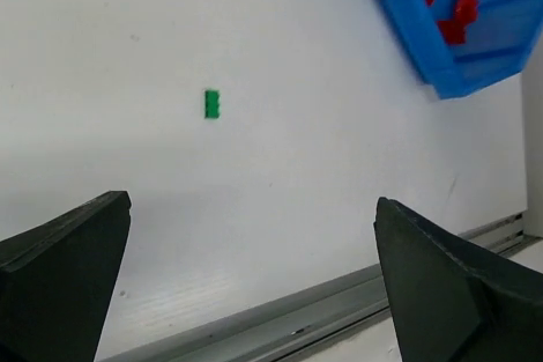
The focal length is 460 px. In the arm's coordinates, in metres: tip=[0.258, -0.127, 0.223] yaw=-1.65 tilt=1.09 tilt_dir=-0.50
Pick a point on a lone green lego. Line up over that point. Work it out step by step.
Lone green lego: pixel (212, 103)
Where the gripper would land: (70, 191)
Gap right in the picture ≈ 0.110 m
Gap up in the picture ≈ 0.074 m
Picture right, in the arm's axes = (cos(yaw), sin(yaw)) = (cos(-1.65), sin(-1.65)) = (-0.079, -0.997)
Picture up, in the arm's axes = (-sin(yaw), cos(yaw)) = (0.997, -0.079)
Move = gap right · picture right + gap up · picture up = 0.110 · (-0.079, -0.997) + 0.074 · (0.997, -0.079) = (0.065, -0.116) m
Goal = tip + move = (0.258, -0.127) + (0.065, -0.116) = (0.323, -0.243) m
Length of the move = √(0.065² + (-0.116)²) = 0.133 m
Already lined up (within 0.02 m)? 0.133 ≥ 0.02, so no
